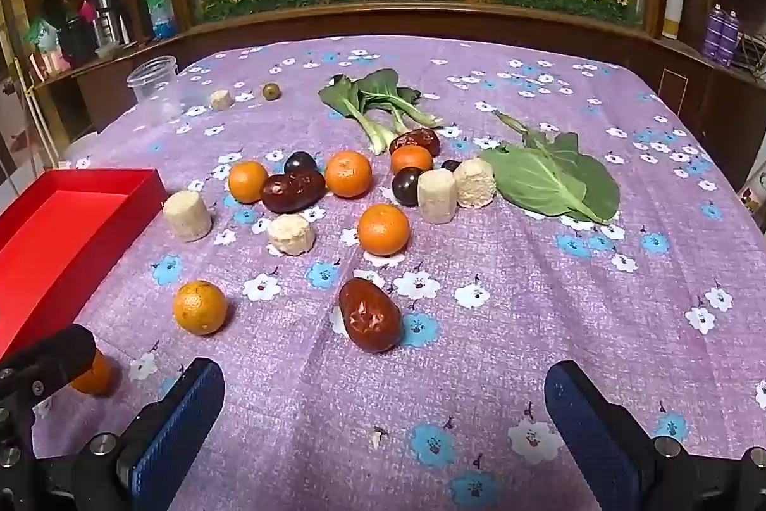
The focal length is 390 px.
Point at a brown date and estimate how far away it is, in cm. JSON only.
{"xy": [374, 325], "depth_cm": 19.1}
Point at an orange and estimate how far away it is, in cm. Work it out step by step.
Pixel: (384, 230)
Endpoints: (357, 230), (409, 230)
Span in the image = 409 - 357 = 52 px
Real span ≈ 3.4 cm
Distance = focal length · real span / span in the image = 390 · 3.4 / 52 = 25.5 cm
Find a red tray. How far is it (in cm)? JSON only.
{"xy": [54, 244], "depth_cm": 29.0}
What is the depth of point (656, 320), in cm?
20.4
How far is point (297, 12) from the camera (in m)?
1.161
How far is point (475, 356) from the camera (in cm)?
20.1
